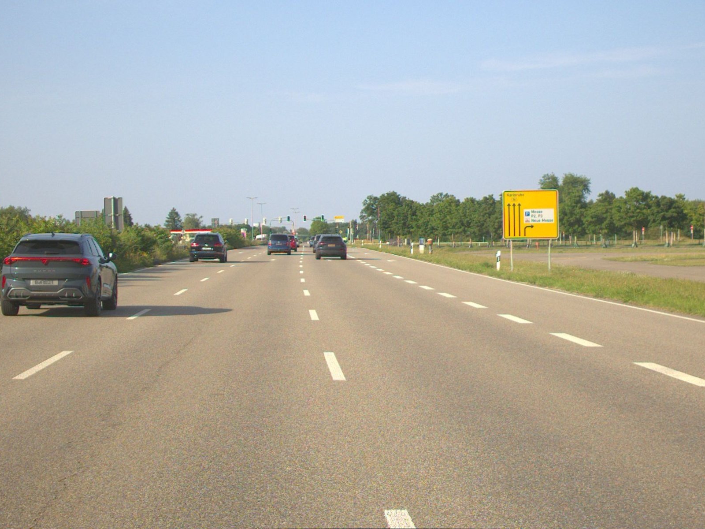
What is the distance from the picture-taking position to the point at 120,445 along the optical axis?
11182 millimetres

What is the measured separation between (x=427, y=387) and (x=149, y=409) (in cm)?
355

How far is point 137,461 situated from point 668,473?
11.7 ft

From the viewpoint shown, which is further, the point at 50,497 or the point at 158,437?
the point at 158,437

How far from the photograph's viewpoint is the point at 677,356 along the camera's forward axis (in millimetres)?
19857

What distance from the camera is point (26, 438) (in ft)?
37.5

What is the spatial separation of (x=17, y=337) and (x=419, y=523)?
15598 mm

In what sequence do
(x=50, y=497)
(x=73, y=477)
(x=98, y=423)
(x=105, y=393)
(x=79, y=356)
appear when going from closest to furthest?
1. (x=50, y=497)
2. (x=73, y=477)
3. (x=98, y=423)
4. (x=105, y=393)
5. (x=79, y=356)

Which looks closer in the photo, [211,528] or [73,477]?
[211,528]

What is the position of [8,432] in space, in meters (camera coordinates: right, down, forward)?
(-2.69, 1.30, 11.83)

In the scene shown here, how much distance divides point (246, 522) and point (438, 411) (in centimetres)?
553

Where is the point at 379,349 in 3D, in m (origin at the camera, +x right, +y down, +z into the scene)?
(0.37, 1.16, 20.65)

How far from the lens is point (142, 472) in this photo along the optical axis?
991 cm

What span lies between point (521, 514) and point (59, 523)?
2.53 m

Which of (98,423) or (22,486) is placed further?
(98,423)

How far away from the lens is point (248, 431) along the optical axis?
1189 cm

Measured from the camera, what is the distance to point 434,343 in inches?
866

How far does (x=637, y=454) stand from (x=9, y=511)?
15.1 feet

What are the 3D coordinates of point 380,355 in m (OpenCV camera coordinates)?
(0.37, 1.18, 19.75)

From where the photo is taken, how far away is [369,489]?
924 cm

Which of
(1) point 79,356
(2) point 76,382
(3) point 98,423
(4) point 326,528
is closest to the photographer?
(4) point 326,528

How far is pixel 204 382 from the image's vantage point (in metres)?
16.0

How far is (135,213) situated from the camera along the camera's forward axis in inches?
2891
